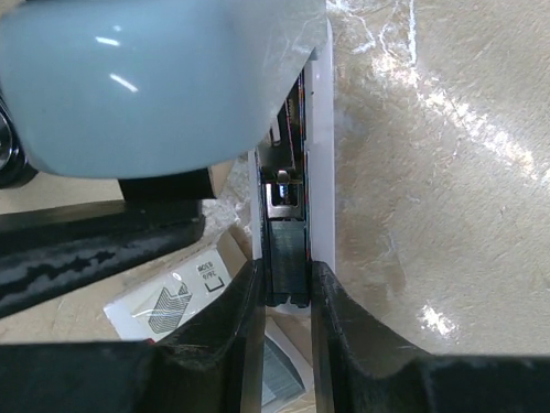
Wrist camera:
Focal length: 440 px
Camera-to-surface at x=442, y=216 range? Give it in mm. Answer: 149
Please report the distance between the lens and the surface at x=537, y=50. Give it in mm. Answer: 133
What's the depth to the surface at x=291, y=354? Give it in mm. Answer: 163
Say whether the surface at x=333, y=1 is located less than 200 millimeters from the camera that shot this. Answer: yes
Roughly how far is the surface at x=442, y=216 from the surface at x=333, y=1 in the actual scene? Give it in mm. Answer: 81
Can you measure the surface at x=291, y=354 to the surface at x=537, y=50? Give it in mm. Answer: 133
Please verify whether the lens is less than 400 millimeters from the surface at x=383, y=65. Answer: yes
